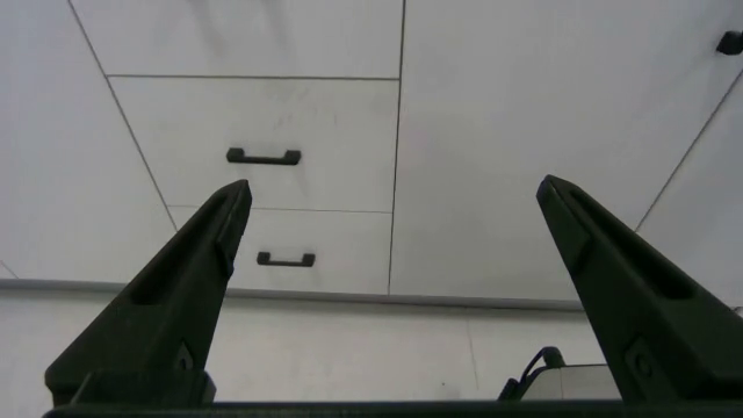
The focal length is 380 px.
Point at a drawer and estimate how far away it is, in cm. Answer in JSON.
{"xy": [194, 116], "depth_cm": 50.4}
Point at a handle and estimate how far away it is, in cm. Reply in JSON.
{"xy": [236, 152], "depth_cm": 52.2}
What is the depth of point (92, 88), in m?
0.491
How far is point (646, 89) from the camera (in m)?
0.443
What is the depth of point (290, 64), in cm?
44.8
